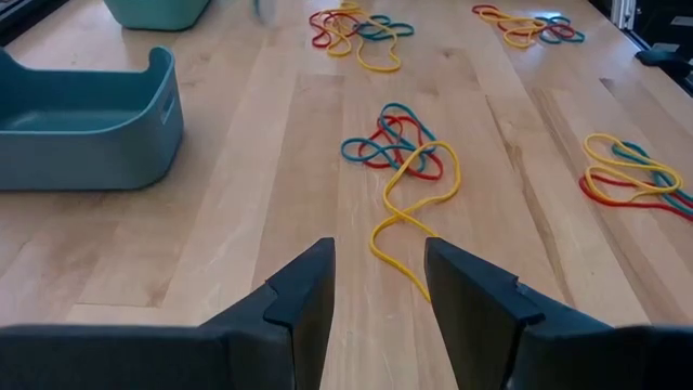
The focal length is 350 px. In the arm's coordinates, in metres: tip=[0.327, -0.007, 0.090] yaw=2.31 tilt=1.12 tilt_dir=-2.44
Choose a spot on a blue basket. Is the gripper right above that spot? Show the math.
Blue basket: pixel (92, 122)
Where the gripper would land: (356, 367)
Gap right in the image ≈ -0.211 m
Gap up in the image ≈ 0.176 m
Image right, in the arm's axes = (cos(yaw), sin(yaw)) = (cos(2.31), sin(2.31)) = (-0.674, 0.739)
Image up, in the arm's axes = (-sin(yaw), cos(yaw)) = (-0.739, -0.674)
Move = gap right × image right + gap up × image up = -0.211 × (-0.674, 0.739) + 0.176 × (-0.739, -0.674) = (0.012, -0.275) m
Target = tip + move = (0.327, -0.007) + (0.012, -0.275) = (0.339, -0.282) m
Length of the move = √(0.012² + (-0.275)²) = 0.275 m
Lined up (within 0.02 m)? 0.275 ≥ 0.02, so no
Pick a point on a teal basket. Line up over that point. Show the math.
Teal basket: pixel (153, 17)
Where the gripper would land: (356, 367)
Gap right in the image ≈ -0.217 m
Gap up in the image ≈ 0.340 m
Image right, in the arm's axes = (cos(yaw), sin(yaw)) = (cos(2.31), sin(2.31)) = (-0.674, 0.739)
Image up, in the arm's axes = (-sin(yaw), cos(yaw)) = (-0.739, -0.674)
Move = gap right × image right + gap up × image up = -0.217 × (-0.674, 0.739) + 0.340 × (-0.739, -0.674) = (-0.105, -0.390) m
Target = tip + move = (0.327, -0.007) + (-0.105, -0.390) = (0.222, -0.397) m
Length of the move = √((-0.105)² + (-0.390)²) = 0.404 m
Lined up to begin with (within 0.02 m)? 0.404 ≥ 0.02, so no
